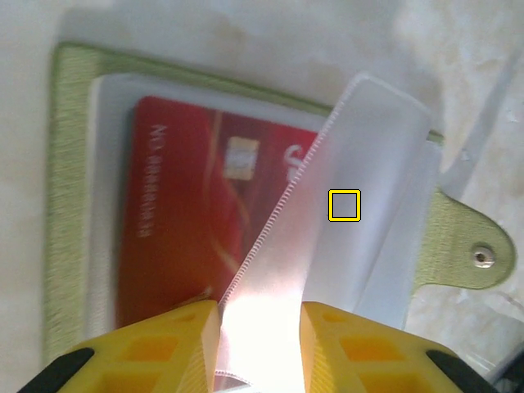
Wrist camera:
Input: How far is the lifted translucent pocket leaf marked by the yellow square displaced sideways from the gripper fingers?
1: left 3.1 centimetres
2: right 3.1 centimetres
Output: 2
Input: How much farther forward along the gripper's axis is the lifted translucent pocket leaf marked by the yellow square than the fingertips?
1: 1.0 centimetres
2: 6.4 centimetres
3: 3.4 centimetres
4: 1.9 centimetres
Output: 3
